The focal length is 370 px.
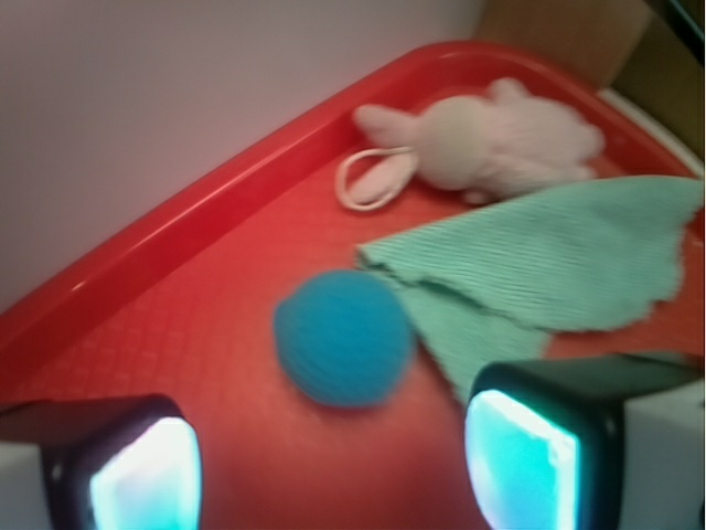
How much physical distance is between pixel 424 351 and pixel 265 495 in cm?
7.0

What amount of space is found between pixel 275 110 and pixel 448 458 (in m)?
0.14

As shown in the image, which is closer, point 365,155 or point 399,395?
point 399,395

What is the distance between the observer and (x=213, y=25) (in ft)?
0.37

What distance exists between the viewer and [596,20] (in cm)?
15.4

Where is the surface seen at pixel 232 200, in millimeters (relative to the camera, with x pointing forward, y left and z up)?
(145, 41, 28)

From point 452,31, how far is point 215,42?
133 mm

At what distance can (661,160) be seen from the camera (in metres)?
0.16

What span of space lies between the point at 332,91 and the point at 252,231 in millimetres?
73

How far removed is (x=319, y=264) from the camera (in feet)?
0.47

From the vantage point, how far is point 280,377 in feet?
0.41

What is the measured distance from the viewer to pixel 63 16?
0.09 meters

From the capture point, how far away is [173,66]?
114 mm

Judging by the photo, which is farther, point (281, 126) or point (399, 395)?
point (281, 126)

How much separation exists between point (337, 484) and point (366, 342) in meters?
0.05

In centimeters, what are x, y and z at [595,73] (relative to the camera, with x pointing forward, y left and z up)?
(16.9, -13.0, 9.9)

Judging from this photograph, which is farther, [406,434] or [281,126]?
[281,126]

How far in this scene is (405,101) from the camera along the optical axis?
17.1cm

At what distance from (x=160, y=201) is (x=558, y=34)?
0.21m

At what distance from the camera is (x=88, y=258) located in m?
0.13

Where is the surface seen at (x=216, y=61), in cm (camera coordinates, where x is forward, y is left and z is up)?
(12.1, 4.1, 7.2)
